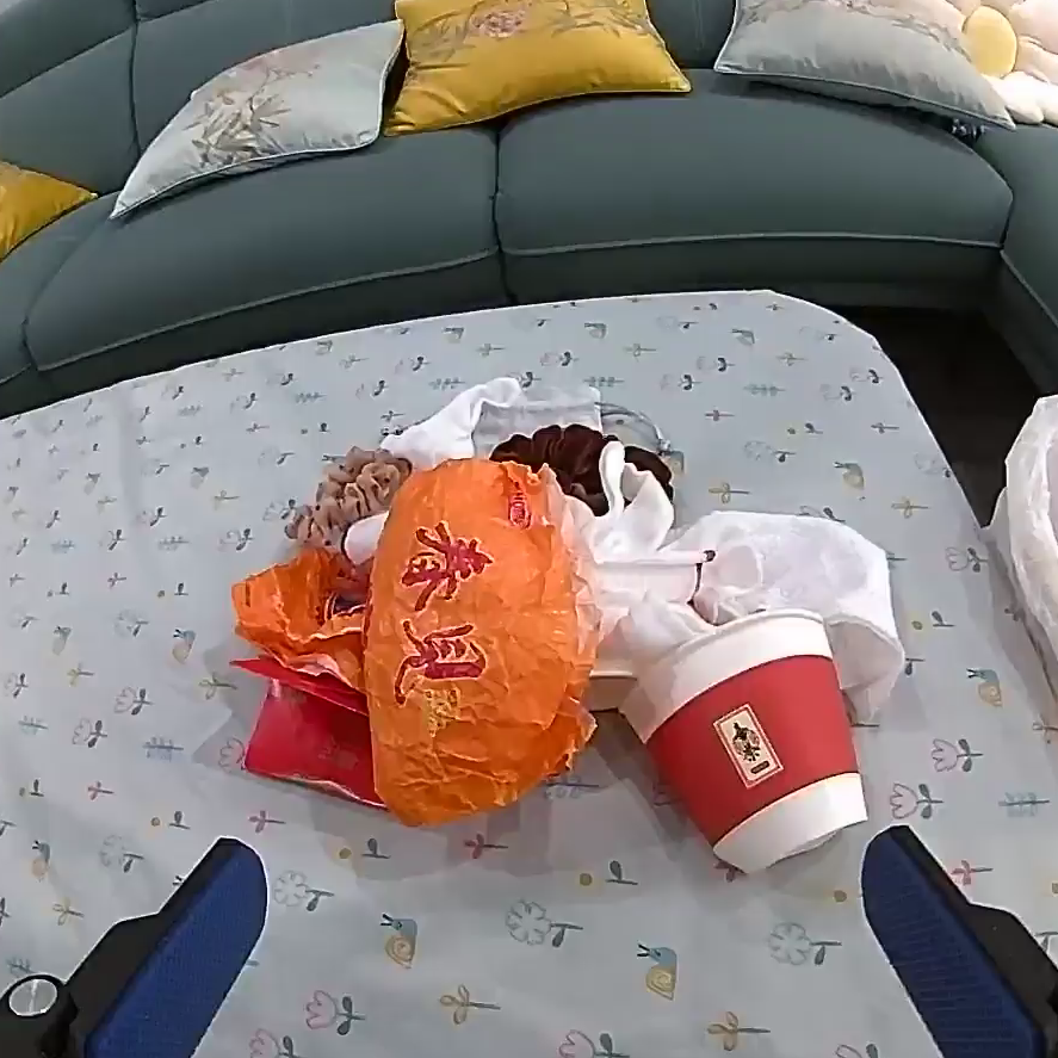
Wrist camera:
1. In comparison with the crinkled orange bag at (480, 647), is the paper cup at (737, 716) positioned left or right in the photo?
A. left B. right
B.
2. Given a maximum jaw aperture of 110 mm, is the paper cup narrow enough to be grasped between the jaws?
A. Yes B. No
A.
